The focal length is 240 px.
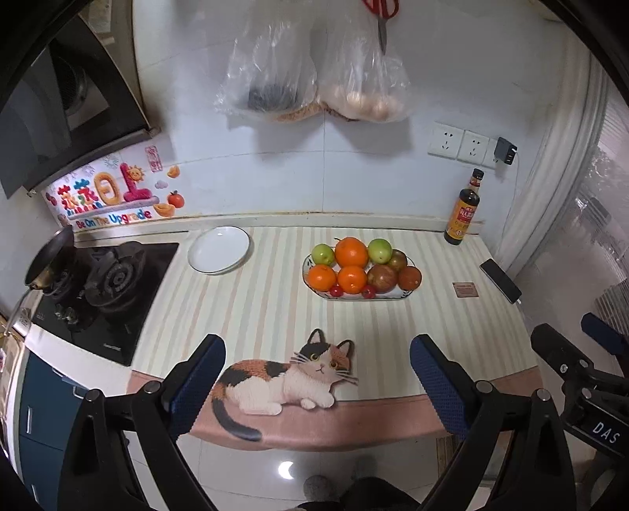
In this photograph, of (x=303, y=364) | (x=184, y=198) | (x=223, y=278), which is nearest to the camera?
(x=303, y=364)

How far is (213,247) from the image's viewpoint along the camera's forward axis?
2.046 feet

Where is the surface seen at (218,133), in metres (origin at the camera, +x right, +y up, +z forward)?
(-0.233, 0.317, 0.476)

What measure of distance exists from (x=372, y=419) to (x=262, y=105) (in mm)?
580

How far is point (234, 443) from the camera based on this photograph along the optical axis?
0.33 m

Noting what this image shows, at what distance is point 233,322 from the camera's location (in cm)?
48.5

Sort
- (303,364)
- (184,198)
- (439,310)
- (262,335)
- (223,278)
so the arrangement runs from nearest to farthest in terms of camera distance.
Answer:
1. (303,364)
2. (262,335)
3. (439,310)
4. (223,278)
5. (184,198)

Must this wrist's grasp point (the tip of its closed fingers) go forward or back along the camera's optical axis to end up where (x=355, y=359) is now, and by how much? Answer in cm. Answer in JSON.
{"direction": "forward", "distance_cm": 30.4}

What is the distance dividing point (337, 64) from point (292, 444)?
2.170ft

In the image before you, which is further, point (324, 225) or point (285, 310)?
point (324, 225)

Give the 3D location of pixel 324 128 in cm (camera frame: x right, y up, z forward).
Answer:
(1.9, 31.3, 48.1)

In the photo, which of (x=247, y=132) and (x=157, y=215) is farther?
(x=157, y=215)

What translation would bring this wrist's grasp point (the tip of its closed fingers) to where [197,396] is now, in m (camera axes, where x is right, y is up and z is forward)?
(-0.047, -0.017, -0.053)

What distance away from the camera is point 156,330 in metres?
0.46

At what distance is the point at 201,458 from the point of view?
796mm

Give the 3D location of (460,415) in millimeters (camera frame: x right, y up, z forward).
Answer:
(50, -51, 60)

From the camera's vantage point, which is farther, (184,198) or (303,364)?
(184,198)

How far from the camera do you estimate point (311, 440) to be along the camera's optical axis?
0.33 meters

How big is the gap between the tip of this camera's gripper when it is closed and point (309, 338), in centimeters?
35.2

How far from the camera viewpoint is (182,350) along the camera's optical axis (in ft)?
1.42

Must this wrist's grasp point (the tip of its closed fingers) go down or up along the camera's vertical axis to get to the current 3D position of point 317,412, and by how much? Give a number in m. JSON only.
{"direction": "down", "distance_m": 0.219}

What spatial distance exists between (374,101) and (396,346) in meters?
0.47

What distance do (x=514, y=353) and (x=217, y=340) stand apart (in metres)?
0.63

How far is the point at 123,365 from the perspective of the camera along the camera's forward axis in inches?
15.17

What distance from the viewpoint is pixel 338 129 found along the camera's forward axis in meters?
0.48

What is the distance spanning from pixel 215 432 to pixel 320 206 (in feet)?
1.96

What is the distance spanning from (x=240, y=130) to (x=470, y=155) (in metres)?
0.58
